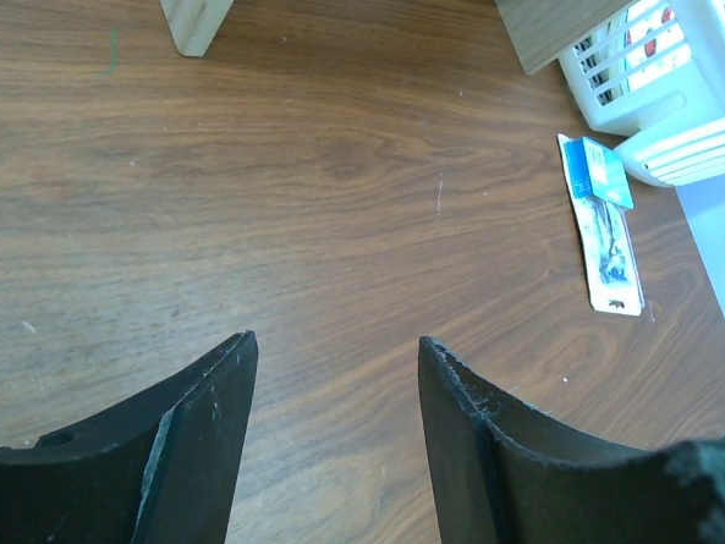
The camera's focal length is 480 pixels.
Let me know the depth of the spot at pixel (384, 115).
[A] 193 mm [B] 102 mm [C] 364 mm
C
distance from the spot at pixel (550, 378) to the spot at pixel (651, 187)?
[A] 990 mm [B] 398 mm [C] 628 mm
B
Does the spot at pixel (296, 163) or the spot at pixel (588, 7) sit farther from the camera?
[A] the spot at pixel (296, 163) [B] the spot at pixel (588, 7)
B
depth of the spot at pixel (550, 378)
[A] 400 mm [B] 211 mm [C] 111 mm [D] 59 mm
A
